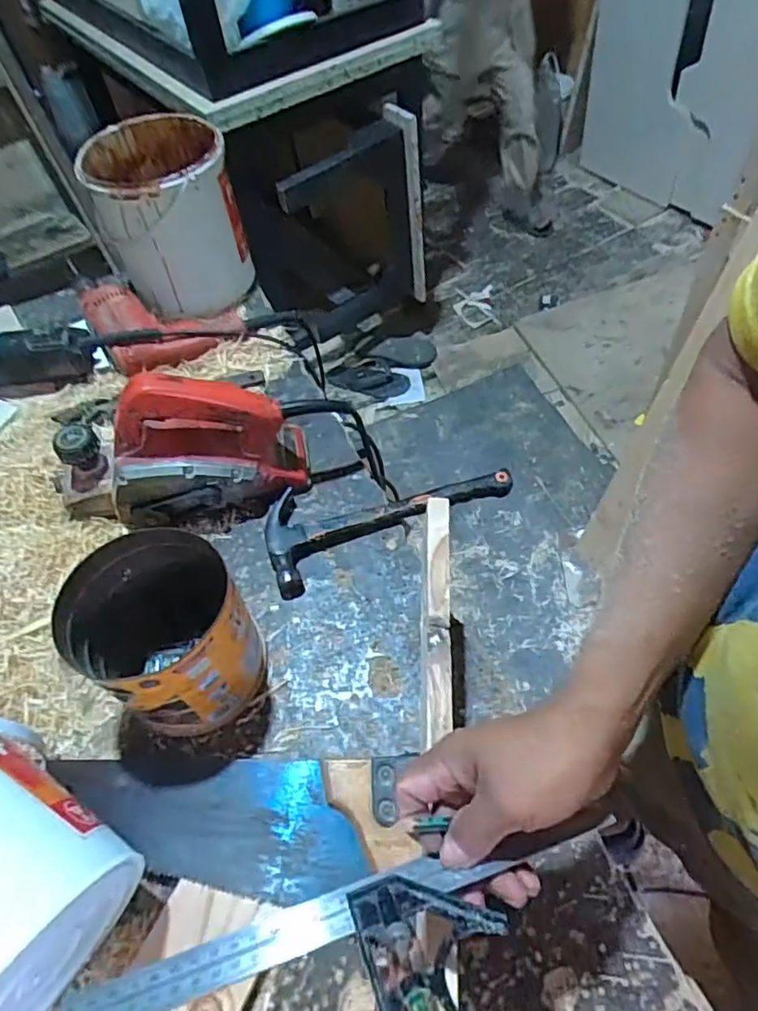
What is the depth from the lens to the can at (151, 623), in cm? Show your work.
Edges: (51, 632), (260, 633)
Actual size across the view ≈ 17.8 cm
Size in pixels = √((260 − 51)² + (633 − 632)²) = 209 px
Focal length ≈ 610 px
Depth = focal length × actual size / size in pixels = 610 × 17.8 / 209 = 52.0 cm
